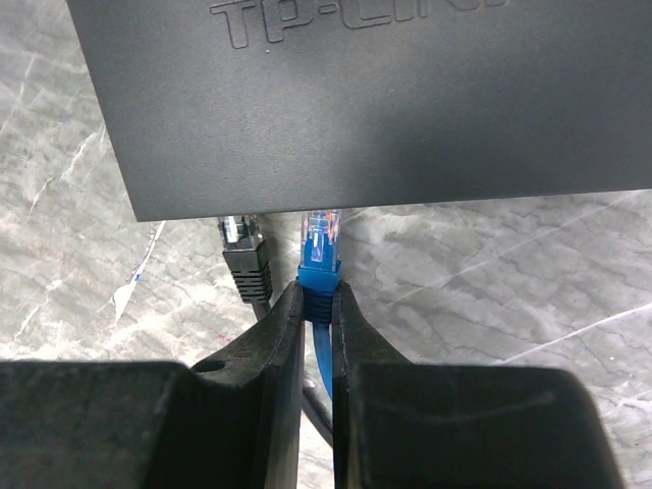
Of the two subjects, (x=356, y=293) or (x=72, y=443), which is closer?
(x=72, y=443)

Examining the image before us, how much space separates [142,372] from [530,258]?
128mm

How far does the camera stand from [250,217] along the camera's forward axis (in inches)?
5.24

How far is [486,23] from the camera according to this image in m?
0.089

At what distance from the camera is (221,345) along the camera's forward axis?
175mm

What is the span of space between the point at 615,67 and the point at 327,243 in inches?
3.34

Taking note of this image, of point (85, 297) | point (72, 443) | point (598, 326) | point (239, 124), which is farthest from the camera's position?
point (85, 297)

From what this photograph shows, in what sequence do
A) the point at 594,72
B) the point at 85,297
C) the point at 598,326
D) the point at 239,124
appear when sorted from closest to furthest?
the point at 594,72 → the point at 239,124 → the point at 598,326 → the point at 85,297

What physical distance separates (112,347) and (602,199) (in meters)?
0.209

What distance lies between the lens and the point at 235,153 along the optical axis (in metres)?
0.112

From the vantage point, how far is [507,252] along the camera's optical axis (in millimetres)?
134

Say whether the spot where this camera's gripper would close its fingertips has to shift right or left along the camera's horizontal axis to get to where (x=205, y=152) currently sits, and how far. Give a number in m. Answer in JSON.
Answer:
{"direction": "left", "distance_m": 0.031}

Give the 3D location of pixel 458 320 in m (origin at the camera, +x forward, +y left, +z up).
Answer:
(0.147, -0.046, -0.029)

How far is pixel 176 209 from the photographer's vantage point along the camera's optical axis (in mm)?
123

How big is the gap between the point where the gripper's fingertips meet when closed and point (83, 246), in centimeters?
10.5

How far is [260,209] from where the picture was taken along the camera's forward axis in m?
0.118

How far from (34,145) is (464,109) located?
0.522ft

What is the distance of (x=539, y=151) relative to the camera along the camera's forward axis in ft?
0.317

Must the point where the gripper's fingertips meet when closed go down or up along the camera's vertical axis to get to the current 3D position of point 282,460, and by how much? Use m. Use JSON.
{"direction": "down", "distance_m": 0.020}

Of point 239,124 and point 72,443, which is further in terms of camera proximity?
point 239,124

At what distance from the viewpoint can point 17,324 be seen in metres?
0.197

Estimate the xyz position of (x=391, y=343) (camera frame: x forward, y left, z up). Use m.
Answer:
(0.157, -0.023, -0.040)

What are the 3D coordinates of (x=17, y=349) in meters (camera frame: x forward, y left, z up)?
(0.204, 0.163, -0.055)

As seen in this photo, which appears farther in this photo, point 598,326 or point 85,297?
point 85,297

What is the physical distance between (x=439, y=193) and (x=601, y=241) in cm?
6.2

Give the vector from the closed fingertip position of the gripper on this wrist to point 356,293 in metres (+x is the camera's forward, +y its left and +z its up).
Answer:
(0.002, -0.014, -0.001)

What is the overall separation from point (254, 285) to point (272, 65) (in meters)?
0.073
